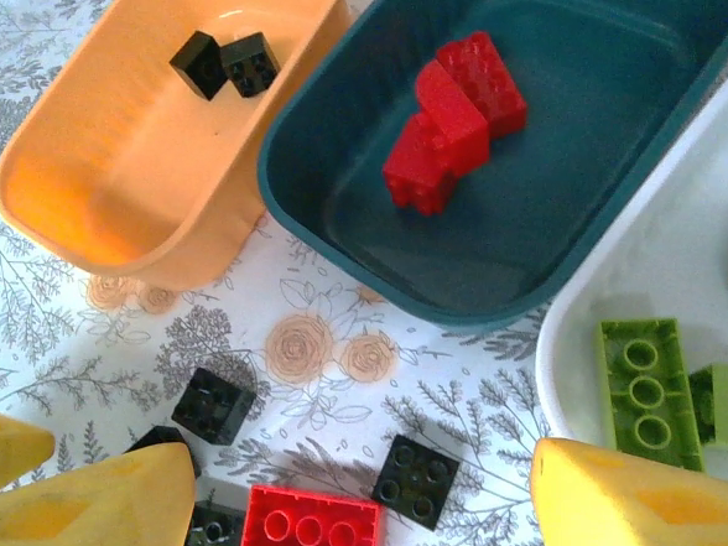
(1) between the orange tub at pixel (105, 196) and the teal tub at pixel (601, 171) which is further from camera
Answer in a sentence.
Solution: Checking the orange tub at pixel (105, 196) against the teal tub at pixel (601, 171), the farther from the camera turns out to be the orange tub.
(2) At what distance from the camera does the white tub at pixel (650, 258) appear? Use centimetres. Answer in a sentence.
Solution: The distance from the camera to the white tub at pixel (650, 258) is 23.9 centimeters.
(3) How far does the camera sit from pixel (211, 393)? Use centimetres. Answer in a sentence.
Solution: Seen from the camera, pixel (211, 393) lies at a depth of 25.5 centimeters.
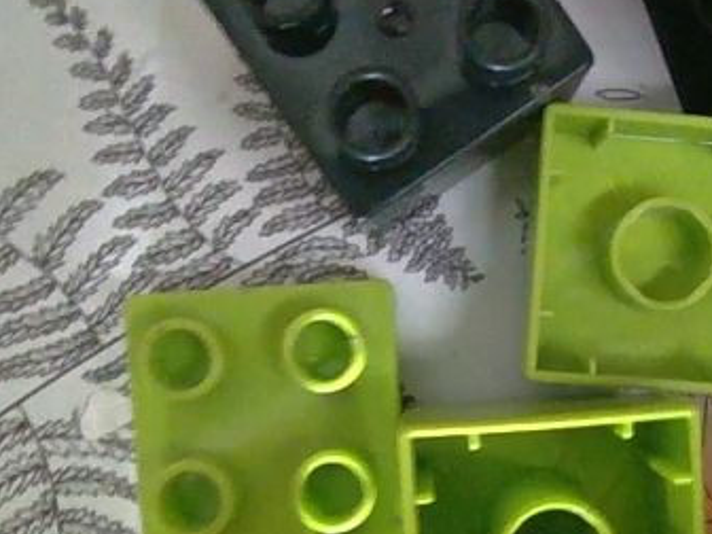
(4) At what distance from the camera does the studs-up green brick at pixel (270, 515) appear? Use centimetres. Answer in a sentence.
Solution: The distance from the camera to the studs-up green brick at pixel (270, 515) is 9.6 centimeters.
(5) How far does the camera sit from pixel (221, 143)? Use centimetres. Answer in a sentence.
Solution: Seen from the camera, pixel (221, 143) lies at a depth of 11.1 centimeters.
